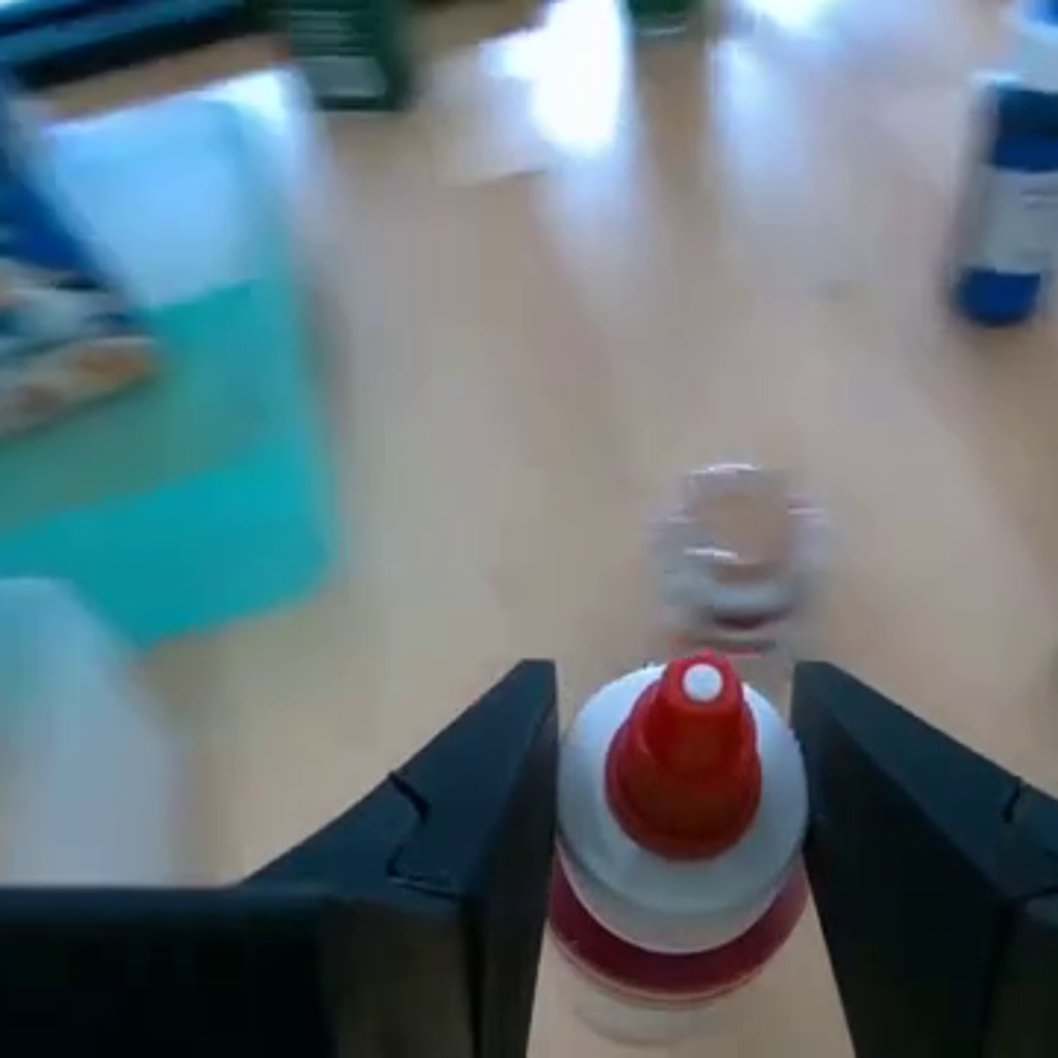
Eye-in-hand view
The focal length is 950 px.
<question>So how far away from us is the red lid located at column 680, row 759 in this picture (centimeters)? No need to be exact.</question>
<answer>8</answer>
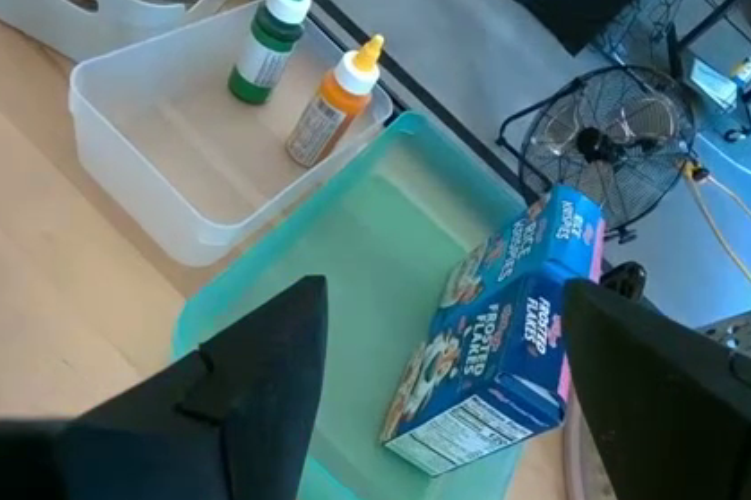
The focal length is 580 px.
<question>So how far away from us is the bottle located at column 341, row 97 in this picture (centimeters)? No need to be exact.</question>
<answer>39</answer>
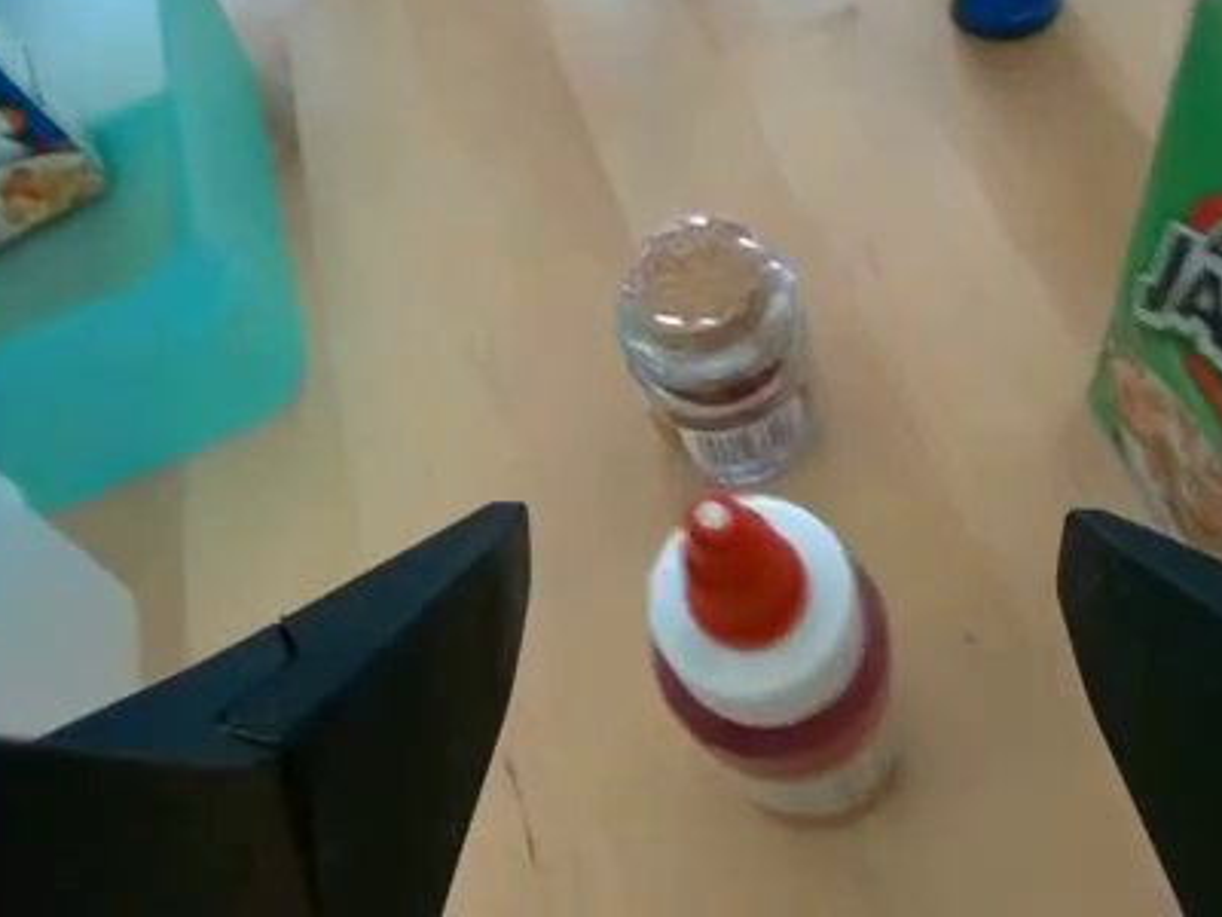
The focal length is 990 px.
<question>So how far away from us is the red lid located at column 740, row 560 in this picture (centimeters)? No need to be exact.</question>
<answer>11</answer>
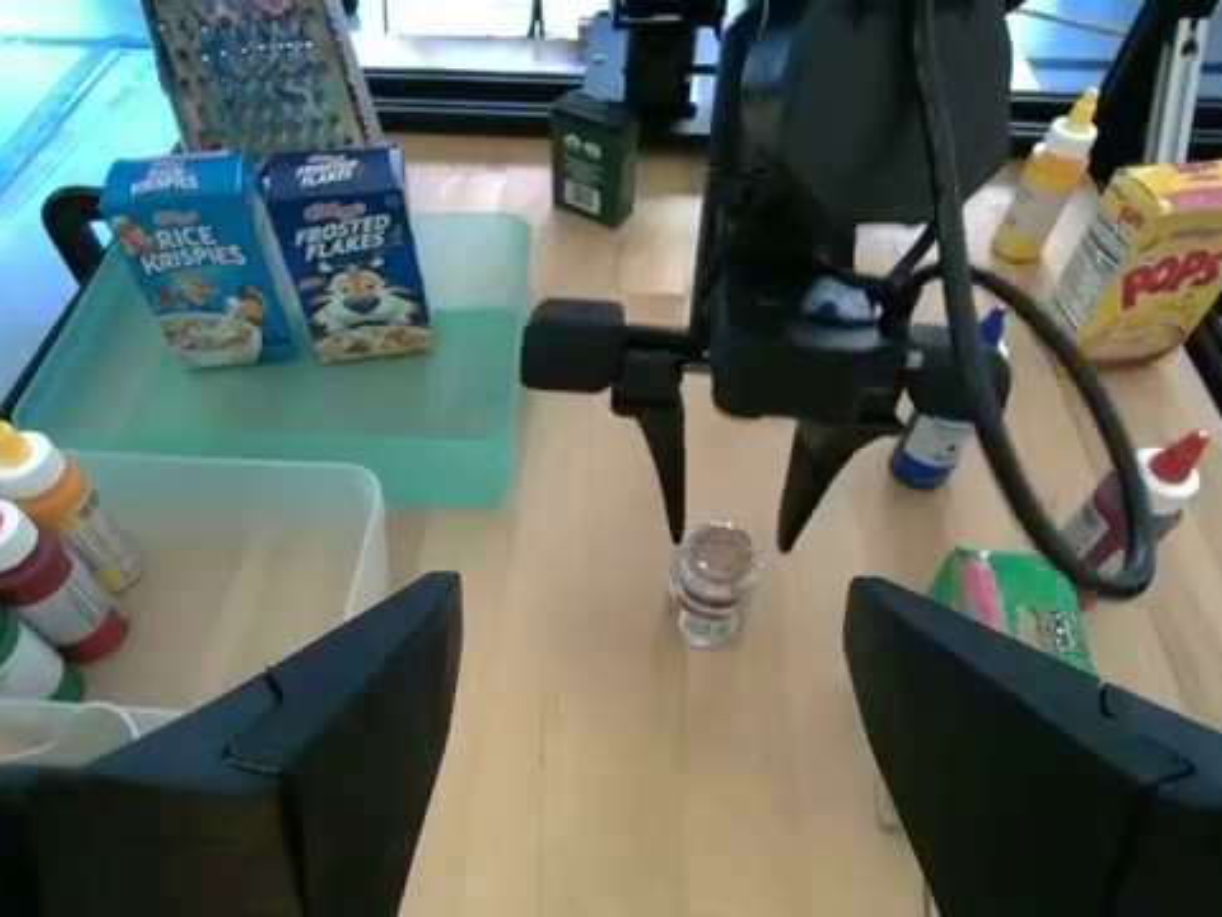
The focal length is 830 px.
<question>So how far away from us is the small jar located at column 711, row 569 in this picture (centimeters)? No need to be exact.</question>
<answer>37</answer>
